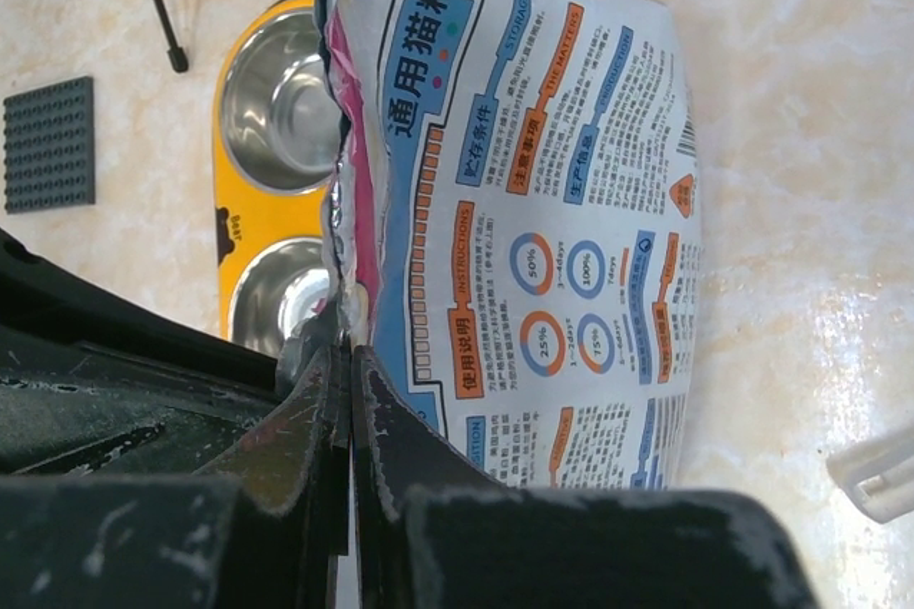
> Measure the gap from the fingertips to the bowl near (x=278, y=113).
39.2 cm
